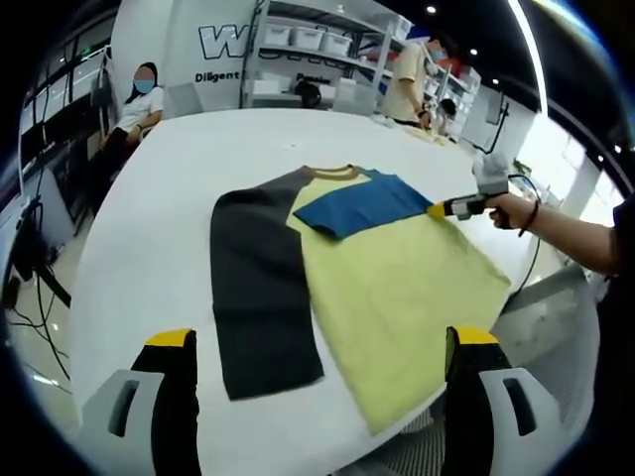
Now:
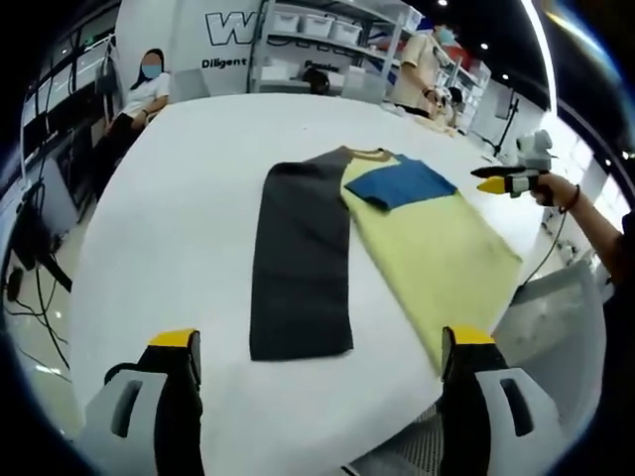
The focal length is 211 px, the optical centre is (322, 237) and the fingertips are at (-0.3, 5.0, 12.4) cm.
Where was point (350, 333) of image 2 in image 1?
[319, 361]
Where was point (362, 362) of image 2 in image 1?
[334, 389]
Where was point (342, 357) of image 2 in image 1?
[315, 384]
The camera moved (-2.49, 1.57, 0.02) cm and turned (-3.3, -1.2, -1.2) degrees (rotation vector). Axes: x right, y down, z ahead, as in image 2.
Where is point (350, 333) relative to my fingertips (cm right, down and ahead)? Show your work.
Match in image 1: (319, 361)
Lens distortion: too large to triangulate
Depth ≈ 17.9 cm
Right of the camera ≈ 2.6 cm
Down from the camera ≈ 8.8 cm
Offset = (right, down, depth) − fingertips = (2.6, 8.8, 17.9) − (-0.3, 5.0, 12.4) = (2.9, 3.8, 5.5) cm
If I closed now, would that point be between the fingertips? no
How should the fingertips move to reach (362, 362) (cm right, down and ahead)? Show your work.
Match in image 1: (334, 389)
Lens distortion: too large to triangulate
Depth ≈ 16.2 cm
Right of the camera ≈ 3.6 cm
Down from the camera ≈ 11.1 cm
Offset = (right, down, depth) − fingertips = (3.6, 11.1, 16.2) − (-0.3, 5.0, 12.4) = (3.9, 6.1, 3.8) cm
If I closed now, would that point be between the fingertips? no
